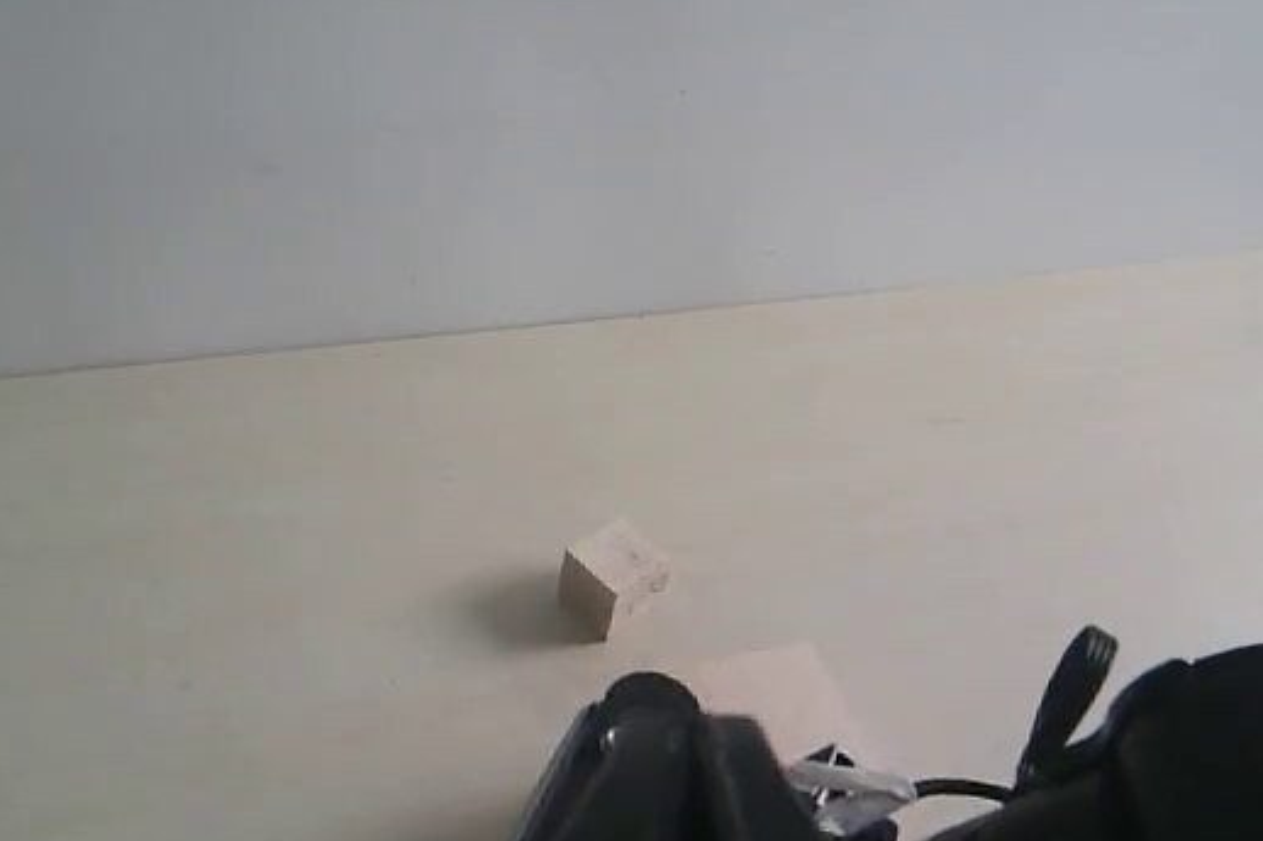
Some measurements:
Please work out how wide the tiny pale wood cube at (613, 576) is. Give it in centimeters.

It's about 5.4 centimeters across.

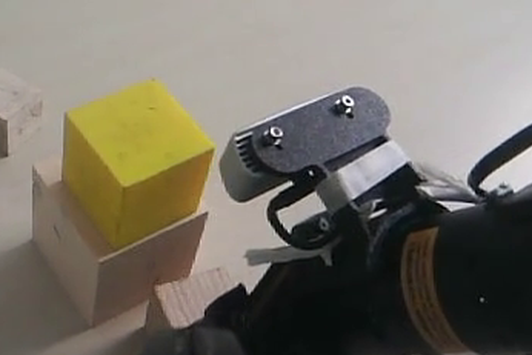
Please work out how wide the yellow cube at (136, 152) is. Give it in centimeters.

It's about 8.4 centimeters across.

